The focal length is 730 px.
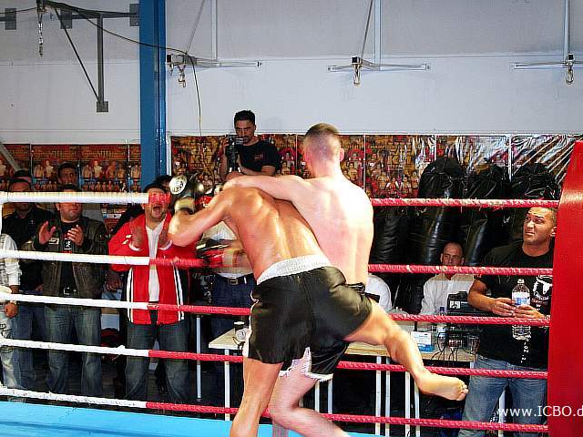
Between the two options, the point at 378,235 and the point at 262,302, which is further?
the point at 378,235

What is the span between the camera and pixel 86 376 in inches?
174

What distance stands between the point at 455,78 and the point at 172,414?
3347 mm

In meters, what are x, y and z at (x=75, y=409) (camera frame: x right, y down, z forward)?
(-0.92, 0.81, 3.08)

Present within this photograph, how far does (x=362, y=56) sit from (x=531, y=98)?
1.37 meters

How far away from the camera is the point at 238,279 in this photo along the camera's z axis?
15.9 ft

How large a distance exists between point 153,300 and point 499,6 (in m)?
3.56

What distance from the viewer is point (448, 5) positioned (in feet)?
19.1

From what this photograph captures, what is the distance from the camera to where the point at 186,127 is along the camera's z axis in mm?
6201

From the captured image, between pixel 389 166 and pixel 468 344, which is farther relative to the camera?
pixel 389 166

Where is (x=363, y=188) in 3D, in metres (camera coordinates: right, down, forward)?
(0.60, -0.25, 6.03)

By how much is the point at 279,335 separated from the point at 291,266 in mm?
210

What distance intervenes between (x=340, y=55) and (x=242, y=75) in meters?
0.83

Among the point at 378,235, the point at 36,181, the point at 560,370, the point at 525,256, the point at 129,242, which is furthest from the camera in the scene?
the point at 36,181

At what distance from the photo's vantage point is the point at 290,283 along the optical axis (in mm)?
2188

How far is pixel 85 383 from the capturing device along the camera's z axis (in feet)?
14.6

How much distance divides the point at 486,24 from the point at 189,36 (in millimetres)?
2461

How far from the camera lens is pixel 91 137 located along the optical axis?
6371mm

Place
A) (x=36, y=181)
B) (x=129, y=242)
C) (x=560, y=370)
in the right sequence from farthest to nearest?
(x=36, y=181) → (x=129, y=242) → (x=560, y=370)

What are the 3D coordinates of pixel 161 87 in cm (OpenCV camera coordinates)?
(-111, -111, 617)

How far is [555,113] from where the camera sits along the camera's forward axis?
18.7 ft

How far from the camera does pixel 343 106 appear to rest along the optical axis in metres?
5.95
